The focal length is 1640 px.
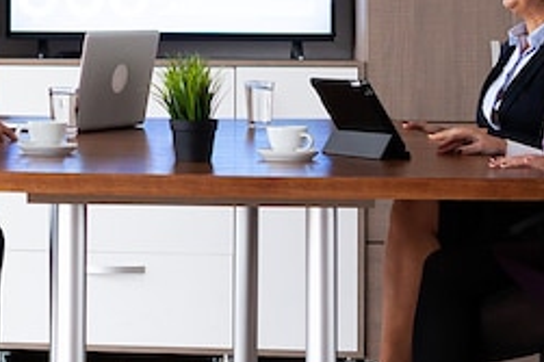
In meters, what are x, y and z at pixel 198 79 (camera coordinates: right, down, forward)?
(-0.14, -0.19, 3.06)

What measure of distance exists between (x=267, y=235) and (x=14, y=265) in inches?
32.3

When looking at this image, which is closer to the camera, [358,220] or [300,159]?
[300,159]

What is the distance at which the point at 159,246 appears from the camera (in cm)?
523

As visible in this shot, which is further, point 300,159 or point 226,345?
point 226,345

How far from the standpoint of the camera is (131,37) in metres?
3.68

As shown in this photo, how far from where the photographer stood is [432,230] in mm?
3887

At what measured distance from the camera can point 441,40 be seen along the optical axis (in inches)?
204

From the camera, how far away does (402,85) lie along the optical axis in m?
5.19

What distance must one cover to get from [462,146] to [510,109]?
0.70 metres

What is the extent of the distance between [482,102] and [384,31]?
104 centimetres

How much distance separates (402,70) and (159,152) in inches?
83.9

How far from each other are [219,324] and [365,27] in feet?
3.45

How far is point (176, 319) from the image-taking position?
17.1 ft

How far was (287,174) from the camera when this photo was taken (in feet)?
8.97

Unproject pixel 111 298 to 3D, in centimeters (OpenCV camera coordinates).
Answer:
(-51, 37, 521)

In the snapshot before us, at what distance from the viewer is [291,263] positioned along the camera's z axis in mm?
5259

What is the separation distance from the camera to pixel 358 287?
206 inches

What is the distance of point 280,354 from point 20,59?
4.12ft

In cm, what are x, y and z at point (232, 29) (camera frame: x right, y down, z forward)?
(-13, -51, 549)
